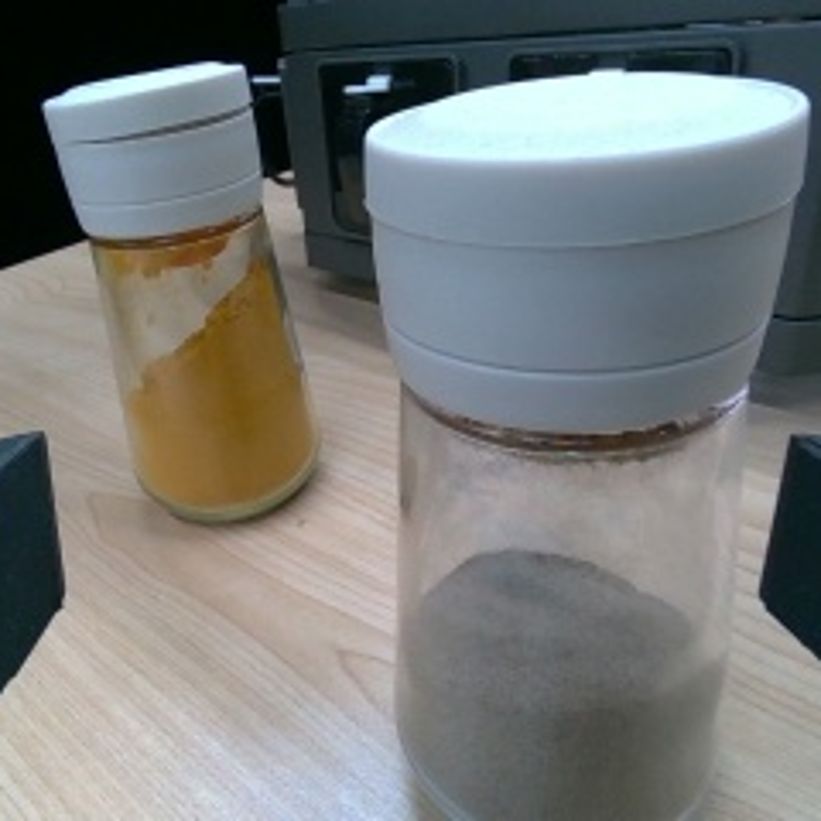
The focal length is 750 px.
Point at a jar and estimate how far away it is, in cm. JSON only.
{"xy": [155, 138], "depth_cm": 16.8}
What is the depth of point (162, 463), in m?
0.222
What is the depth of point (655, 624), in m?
0.103
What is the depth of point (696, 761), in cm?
12.4
